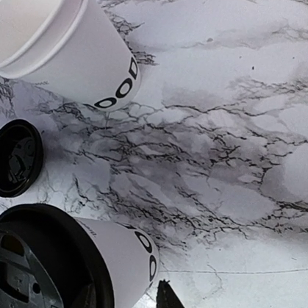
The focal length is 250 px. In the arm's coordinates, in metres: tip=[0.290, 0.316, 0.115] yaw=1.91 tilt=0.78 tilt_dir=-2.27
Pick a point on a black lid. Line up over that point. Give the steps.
Black lid: pixel (34, 280)
Going straight down, the gripper lands at: (185, 257)
Error right in the image ≈ -0.035 m
Error up in the image ≈ 0.006 m, after correcting for the viewing angle (in raw pixels, the point is below the landing spot)
Image right, in the arm's axes = (cos(yaw), sin(yaw)) = (cos(1.91), sin(1.91)) = (-0.333, 0.943)
Image up, in the arm's axes = (-sin(yaw), cos(yaw)) = (-0.943, -0.333)
Move = error right × image right + error up × image up = -0.035 × (-0.333, 0.943) + 0.006 × (-0.943, -0.333) = (0.006, -0.035) m
New position = tip + move = (0.290, 0.316) + (0.006, -0.035) = (0.296, 0.281) m
Length of the move = √(0.006² + (-0.035)²) = 0.036 m
Already lined up (within 0.02 m)? 0.036 ≥ 0.02, so no
